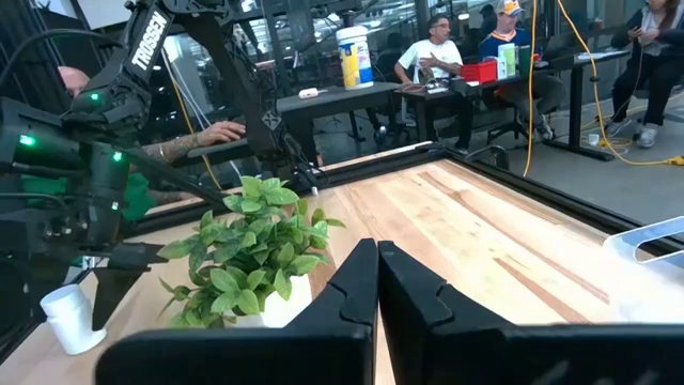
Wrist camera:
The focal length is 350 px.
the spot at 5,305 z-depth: 0.4 m
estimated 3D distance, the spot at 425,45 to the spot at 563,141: 1.5 m
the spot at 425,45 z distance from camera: 2.8 m
